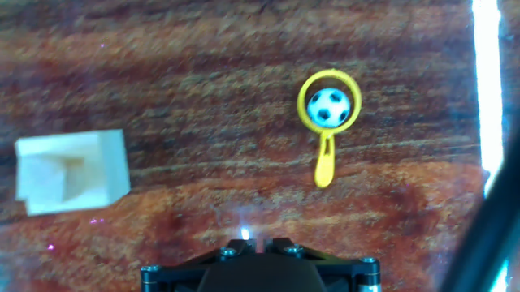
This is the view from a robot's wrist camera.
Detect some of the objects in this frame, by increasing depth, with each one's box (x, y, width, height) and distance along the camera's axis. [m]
1. small soccer ball: [307, 88, 43, 40], 0.342 m
2. yellow toy magnifying glass: [297, 70, 65, 118], 0.355 m

